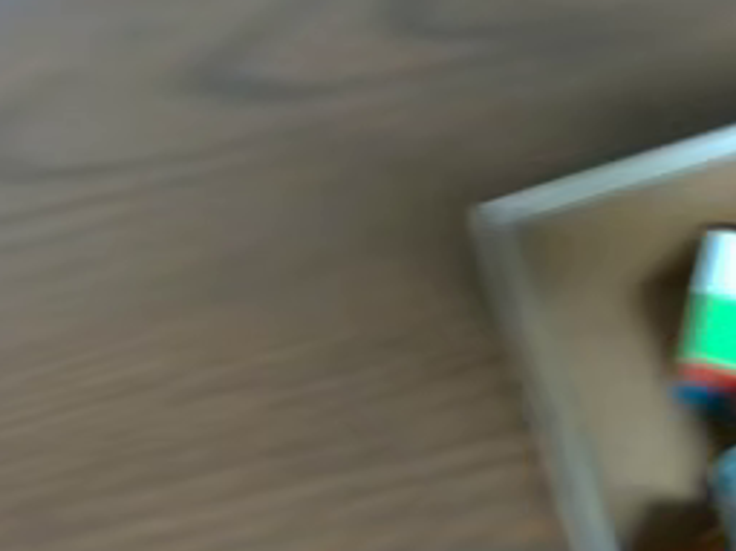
[INFO] distance from camera to the surface at (307, 486): 36.6 cm
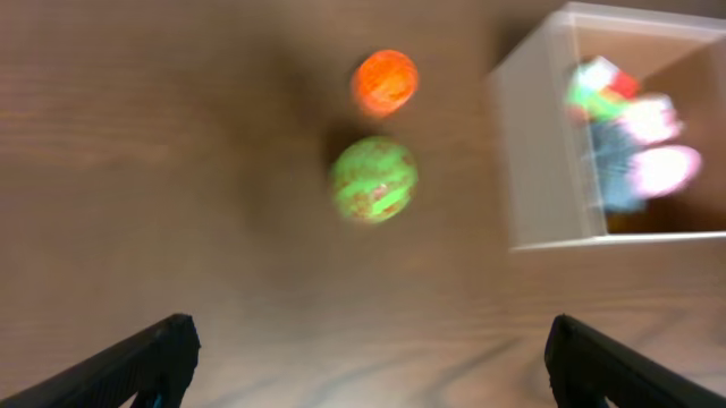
[INFO] distance from camera to the surface at (85, 254): 28.5 cm
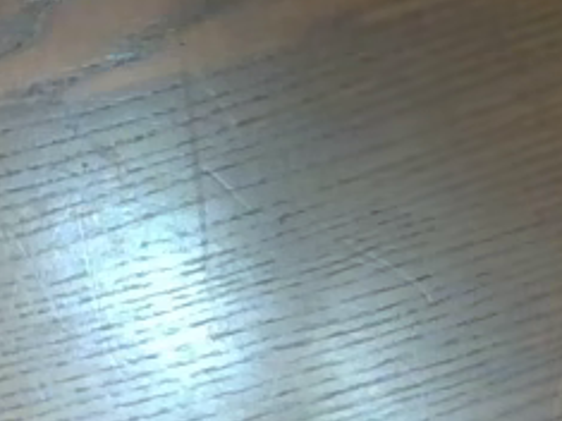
[INFO] distance from camera to the surface at (333, 168): 21.2 cm
